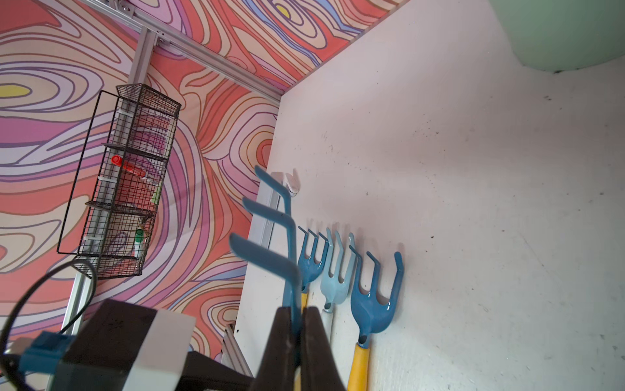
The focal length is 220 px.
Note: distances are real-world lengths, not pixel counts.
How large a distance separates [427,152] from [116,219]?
25.70 inches

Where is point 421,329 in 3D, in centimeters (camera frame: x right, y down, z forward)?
(13.0, 13.7, 23.8)

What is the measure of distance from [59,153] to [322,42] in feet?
2.094

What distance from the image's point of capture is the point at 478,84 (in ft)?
0.802

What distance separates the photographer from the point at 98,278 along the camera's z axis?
0.497 meters

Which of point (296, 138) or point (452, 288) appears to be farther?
point (296, 138)

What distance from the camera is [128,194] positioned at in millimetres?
522

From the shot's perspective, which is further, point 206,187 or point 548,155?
point 206,187

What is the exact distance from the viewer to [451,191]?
0.797 feet

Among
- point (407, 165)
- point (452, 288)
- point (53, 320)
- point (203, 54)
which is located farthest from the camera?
point (203, 54)

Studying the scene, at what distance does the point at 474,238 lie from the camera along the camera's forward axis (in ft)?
0.713

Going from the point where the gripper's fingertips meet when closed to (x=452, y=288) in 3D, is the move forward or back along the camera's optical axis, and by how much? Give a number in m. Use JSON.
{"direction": "forward", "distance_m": 0.128}

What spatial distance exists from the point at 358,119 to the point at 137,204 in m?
0.537

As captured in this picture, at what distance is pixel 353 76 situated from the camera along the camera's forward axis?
1.421ft

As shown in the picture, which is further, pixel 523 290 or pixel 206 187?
pixel 206 187

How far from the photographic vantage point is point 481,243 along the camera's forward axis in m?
0.211

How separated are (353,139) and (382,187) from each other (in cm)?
11.5

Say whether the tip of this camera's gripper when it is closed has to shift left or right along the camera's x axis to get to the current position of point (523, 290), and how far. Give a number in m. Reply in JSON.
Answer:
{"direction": "right", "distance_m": 0.184}

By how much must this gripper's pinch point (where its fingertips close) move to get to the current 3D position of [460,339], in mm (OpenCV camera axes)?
(151, 78, 114)

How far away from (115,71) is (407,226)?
2.361 ft

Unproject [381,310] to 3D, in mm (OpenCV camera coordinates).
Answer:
(99, 134, 272)

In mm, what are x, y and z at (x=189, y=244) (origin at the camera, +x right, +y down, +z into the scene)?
(-333, 135, 648)

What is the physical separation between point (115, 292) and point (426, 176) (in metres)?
0.742

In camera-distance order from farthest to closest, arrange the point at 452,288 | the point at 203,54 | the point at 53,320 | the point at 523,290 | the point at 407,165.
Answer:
the point at 203,54, the point at 53,320, the point at 407,165, the point at 452,288, the point at 523,290

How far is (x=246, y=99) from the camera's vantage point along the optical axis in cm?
72.1

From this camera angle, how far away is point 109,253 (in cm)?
51.0

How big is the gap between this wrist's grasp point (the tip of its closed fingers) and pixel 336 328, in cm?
28.2
